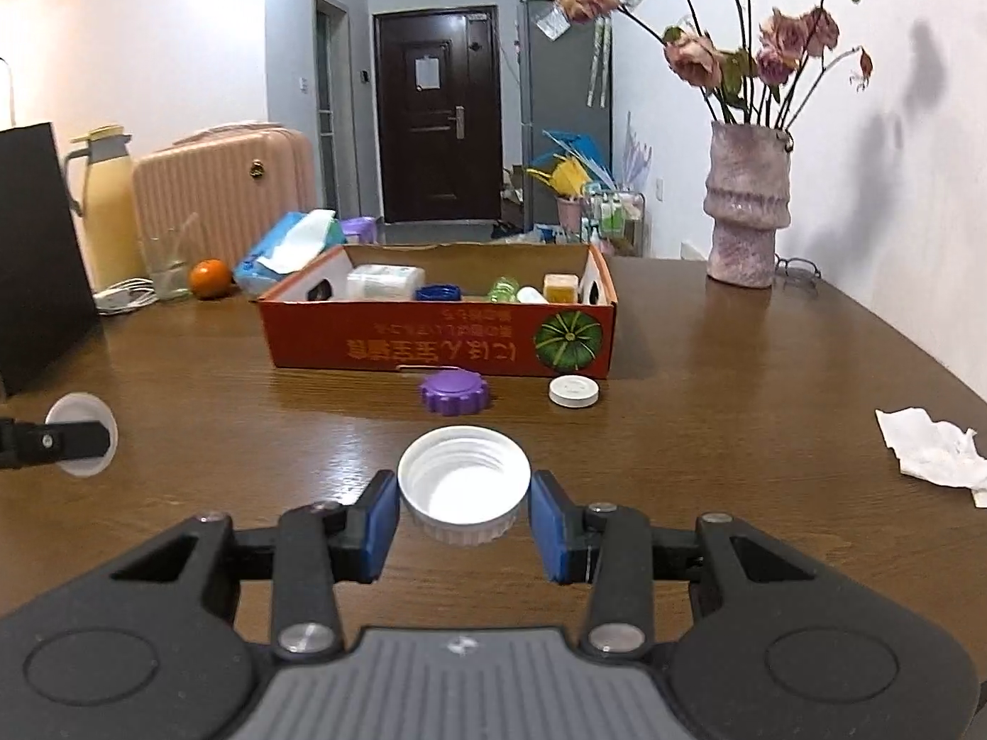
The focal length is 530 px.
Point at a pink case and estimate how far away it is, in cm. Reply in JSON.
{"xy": [222, 188], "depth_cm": 73.1}
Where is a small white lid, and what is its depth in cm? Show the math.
Position in the image: (575, 390)
Opposite edges: (549, 389), (599, 394)
Span in pixels = √((599 - 549)² + (394 - 389)²) = 50 px
Actual span ≈ 4.1 cm
Depth = focal length · actual span / span in pixels = 530 · 4.1 / 50 = 43.5 cm
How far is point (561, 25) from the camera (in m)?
2.70
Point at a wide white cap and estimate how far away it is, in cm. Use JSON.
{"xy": [463, 479], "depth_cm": 14.2}
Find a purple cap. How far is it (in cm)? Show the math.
Position in the image: (454, 391)
Opposite edges: (420, 392), (489, 392)
Span in pixels = 489 - 420 = 69 px
Actual span ≈ 5.5 cm
Depth = focal length · actual span / span in pixels = 530 · 5.5 / 69 = 42.2 cm
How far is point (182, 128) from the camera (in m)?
2.67
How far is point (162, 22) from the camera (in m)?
2.38
